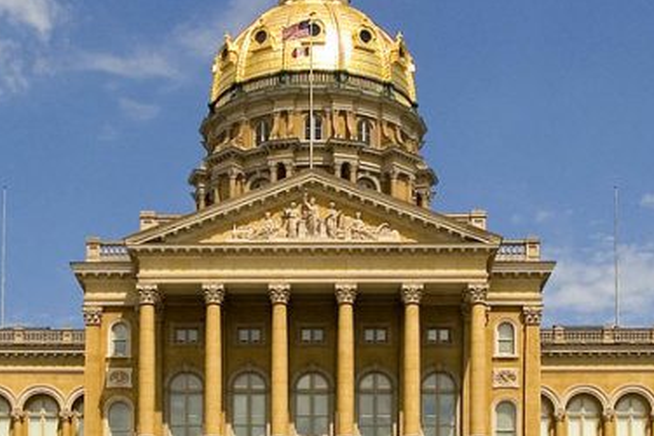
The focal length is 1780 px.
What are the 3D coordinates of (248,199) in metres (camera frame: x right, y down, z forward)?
(-3.42, -0.79, 77.59)

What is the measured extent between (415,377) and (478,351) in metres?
3.22

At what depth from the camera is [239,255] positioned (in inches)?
3064

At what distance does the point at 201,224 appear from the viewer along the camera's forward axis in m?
77.5

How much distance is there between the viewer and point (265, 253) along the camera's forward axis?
7765 cm

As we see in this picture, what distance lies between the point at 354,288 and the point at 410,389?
5.04 m

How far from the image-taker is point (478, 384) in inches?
3064

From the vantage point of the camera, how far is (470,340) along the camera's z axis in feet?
260

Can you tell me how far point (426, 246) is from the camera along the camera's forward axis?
7760cm

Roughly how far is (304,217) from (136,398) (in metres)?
10.9

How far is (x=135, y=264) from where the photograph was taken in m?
79.3

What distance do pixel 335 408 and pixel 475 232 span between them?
10117 millimetres

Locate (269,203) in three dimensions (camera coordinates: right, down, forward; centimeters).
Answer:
(-252, -64, 7797)

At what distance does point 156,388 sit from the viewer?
258 ft

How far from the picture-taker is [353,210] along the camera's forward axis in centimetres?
7811

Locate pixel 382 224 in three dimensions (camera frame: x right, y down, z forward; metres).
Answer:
(2.45, 0.28, 78.02)
